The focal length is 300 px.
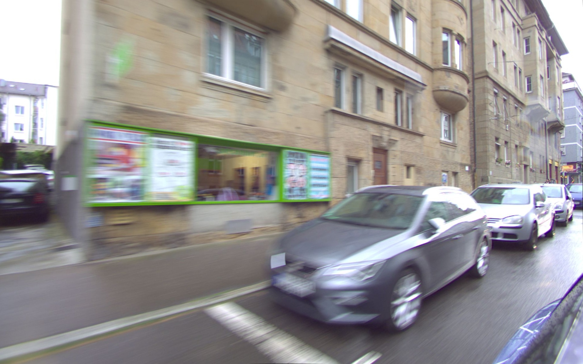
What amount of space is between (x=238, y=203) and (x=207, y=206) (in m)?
0.78

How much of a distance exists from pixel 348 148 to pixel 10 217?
11.1 meters

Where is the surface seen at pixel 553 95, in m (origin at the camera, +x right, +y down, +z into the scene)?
(27.21, -8.23, 30.89)

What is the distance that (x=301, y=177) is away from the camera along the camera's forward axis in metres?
8.21

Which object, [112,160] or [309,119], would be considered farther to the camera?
[309,119]

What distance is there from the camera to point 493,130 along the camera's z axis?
19203 millimetres

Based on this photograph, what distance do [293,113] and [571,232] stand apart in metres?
8.85

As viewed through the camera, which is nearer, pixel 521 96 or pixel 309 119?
pixel 309 119

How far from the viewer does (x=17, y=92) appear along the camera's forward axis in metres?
53.4

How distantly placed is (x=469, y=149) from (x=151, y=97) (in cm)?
1671

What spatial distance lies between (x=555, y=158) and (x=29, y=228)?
145 ft

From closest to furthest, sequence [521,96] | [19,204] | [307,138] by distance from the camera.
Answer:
[307,138] → [19,204] → [521,96]

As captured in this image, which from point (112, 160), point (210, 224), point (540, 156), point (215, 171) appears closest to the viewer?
point (112, 160)

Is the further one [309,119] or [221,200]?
[309,119]

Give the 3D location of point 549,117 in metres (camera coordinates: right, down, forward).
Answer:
(26.73, -5.96, 30.73)

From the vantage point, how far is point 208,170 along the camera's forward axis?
12288 mm

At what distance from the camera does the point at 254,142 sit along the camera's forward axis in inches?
284

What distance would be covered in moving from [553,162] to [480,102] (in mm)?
19607

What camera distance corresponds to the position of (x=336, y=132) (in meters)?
9.23

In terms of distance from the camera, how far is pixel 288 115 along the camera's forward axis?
8237mm

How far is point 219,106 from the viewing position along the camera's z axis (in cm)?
689

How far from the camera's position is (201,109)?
6.61 metres

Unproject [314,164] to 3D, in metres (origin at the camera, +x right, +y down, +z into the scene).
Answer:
(0.76, -0.39, 8.55)
